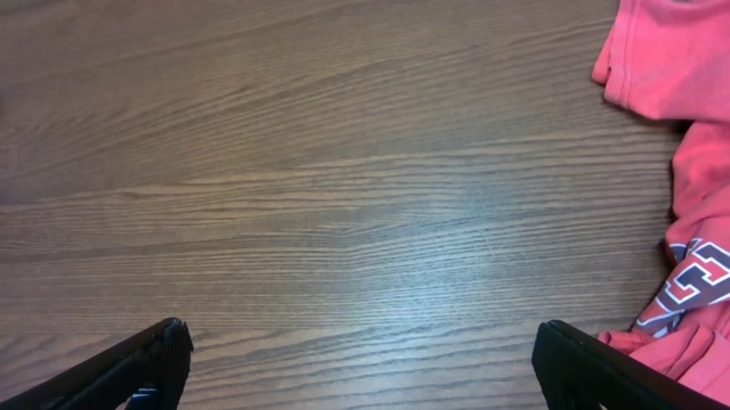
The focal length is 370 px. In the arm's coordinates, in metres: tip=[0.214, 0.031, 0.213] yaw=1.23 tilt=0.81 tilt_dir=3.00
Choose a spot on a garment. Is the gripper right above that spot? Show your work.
Garment: at (663, 66)
Going straight down, the gripper lands at: (420, 343)
Error right in the image ~ 0.227 m
Error up in the image ~ 0.229 m
Image right, in the arm's axes = (cos(yaw), sin(yaw)) = (cos(1.23), sin(1.23)) = (0.334, 0.942)
Image up, in the arm's axes = (-sin(yaw), cos(yaw)) = (-0.942, 0.334)
Move = error right * image right + error up * image up = 0.227 * (0.334, 0.942) + 0.229 * (-0.942, 0.334) = (-0.140, 0.290) m
Target = tip + move = (0.214, 0.031) + (-0.140, 0.290) = (0.074, 0.321) m
Length of the move = sqrt((-0.140)**2 + 0.290**2) = 0.322 m
Lined up (within 0.02 m)? 0.322 >= 0.02, so no
